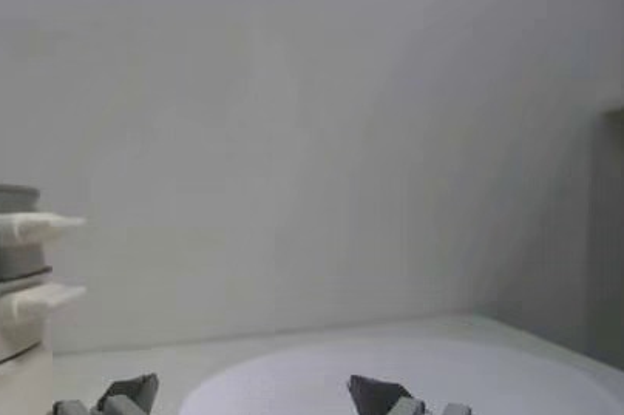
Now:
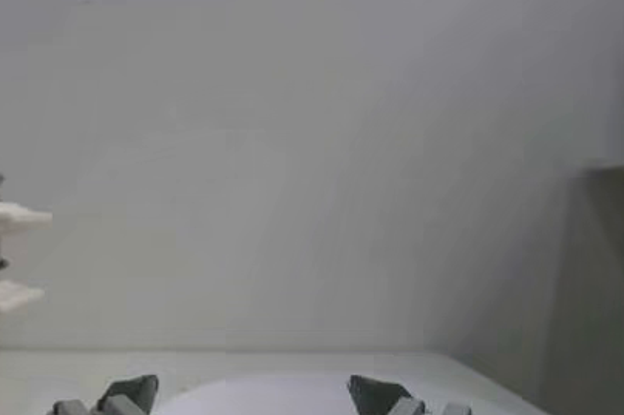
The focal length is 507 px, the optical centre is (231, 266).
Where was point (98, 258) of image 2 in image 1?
[133, 258]
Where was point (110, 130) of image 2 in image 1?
[130, 137]
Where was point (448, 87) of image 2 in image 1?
[450, 49]
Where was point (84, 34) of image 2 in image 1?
[95, 52]
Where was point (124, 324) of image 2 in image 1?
[165, 317]
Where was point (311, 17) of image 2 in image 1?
[306, 2]
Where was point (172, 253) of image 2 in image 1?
[201, 245]
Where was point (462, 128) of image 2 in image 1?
[469, 88]
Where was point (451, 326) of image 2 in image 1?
[483, 284]
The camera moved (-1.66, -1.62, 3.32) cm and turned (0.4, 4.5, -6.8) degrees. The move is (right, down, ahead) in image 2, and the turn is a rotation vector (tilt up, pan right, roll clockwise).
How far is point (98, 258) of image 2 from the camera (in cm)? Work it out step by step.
Same point in image 1: (133, 258)
Lens distortion: small
With the camera's turn undone = (133, 258) rotated by (-0.4, -4.5, 6.8) degrees = (93, 247)
Parallax in y = 247 − 258 = -11 px
Pixels from centre = 247 − 266 = -19 px
Depth = (focal length × move down − pixels from centre × move ahead) ÷ parallax = (507 × (-1.62) − (-19) × 3.32) ÷ (-11) = (-821.34 − (-63.08)) ÷ (-11) = -758.26 ÷ (-11) = 68.9 cm
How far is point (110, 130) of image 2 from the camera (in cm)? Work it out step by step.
Same point in image 1: (130, 137)
Lens distortion: small
With the camera's turn undone = (130, 137) rotated by (-0.4, -4.5, 6.8) degrees = (104, 125)
Parallax in x = 104 − 110 = -6 px, too small to triangulate
Estimated depth ≈ 67.0 cm
